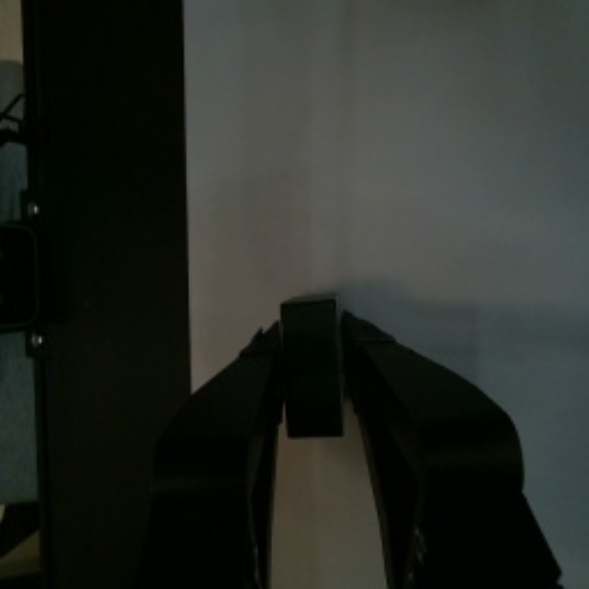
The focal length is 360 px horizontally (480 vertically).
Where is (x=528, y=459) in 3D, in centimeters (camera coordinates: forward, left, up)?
(14.0, -9.1, -4.8)

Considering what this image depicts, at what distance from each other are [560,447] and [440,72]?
0.118 metres

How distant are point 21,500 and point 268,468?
18.4cm

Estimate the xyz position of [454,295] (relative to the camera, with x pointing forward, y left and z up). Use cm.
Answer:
(14.3, -6.3, 0.0)

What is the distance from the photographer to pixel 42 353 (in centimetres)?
19.8

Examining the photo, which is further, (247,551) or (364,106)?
(364,106)

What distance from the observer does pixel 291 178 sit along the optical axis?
0.517 ft

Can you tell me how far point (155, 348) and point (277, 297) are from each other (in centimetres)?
6.7

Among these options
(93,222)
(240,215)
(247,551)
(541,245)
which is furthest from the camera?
(93,222)

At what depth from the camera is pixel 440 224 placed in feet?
0.470

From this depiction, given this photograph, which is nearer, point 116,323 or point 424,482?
point 424,482

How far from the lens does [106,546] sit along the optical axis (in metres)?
0.195

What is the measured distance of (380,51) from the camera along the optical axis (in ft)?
0.478

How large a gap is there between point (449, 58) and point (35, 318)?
225 millimetres

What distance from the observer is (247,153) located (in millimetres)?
162

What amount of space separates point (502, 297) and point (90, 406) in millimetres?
203

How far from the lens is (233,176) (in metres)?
0.164

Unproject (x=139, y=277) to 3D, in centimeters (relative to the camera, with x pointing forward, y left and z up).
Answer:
(18.0, 7.9, 0.7)

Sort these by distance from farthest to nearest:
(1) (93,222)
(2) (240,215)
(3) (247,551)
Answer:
(1) (93,222)
(2) (240,215)
(3) (247,551)

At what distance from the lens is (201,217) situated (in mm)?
170

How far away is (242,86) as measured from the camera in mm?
161

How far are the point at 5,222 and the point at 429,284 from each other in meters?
0.221

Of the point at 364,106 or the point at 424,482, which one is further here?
the point at 364,106
